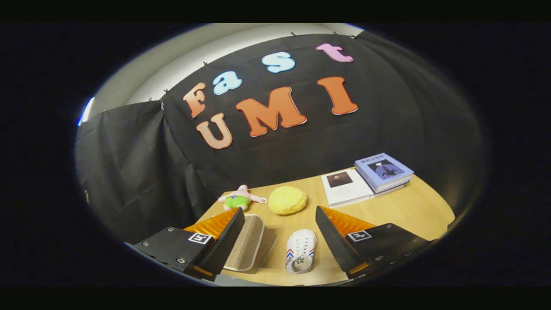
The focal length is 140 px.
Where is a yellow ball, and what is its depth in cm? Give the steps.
Position in the image: (287, 196)
Edges: (268, 202), (306, 197)
Size in the image = sqrt((306 - 268)^2 + (202 - 197)^2) = 38 px
True size: about 14.6 cm
Depth = focal length * true size / size in the image = 140 * 14.6 / 38 = 53.8 cm
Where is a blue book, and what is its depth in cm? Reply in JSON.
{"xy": [383, 171], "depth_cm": 44.2}
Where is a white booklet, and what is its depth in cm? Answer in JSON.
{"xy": [349, 190], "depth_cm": 50.6}
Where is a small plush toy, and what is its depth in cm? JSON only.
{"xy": [238, 199], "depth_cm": 63.5}
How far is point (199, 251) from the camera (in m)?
0.056
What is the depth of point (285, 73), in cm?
66.0
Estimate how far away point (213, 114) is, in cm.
84.3
